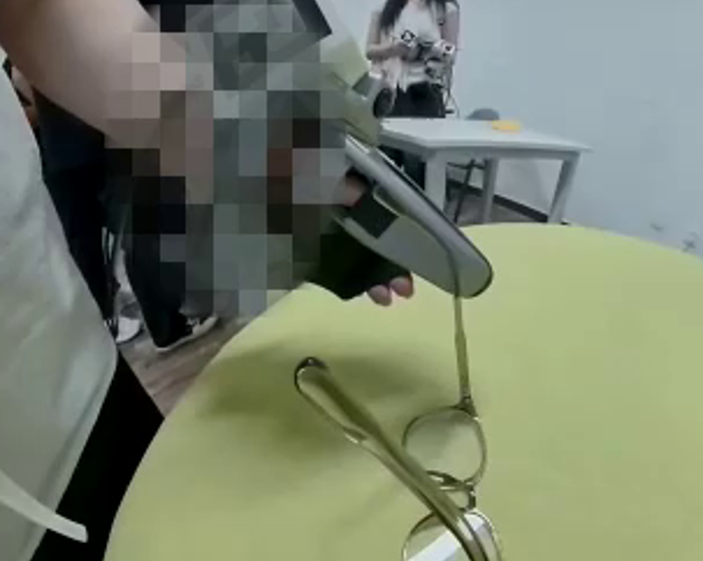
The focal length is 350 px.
<question>At what distance from the camera does the lenses seen at x=441, y=448 appear? Reply in plain English.</question>
<answer>The camera is separated from the lenses seen at x=441, y=448 by 197mm.</answer>
<question>Tell me how far into the scene the table seen at x=678, y=383 sits, measured from the camera. Reply in plain English.</question>
<answer>The camera depth at the table seen at x=678, y=383 is 208mm.</answer>
